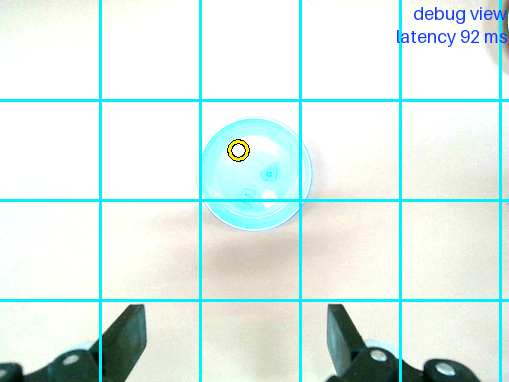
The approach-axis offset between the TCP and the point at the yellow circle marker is 394 mm.
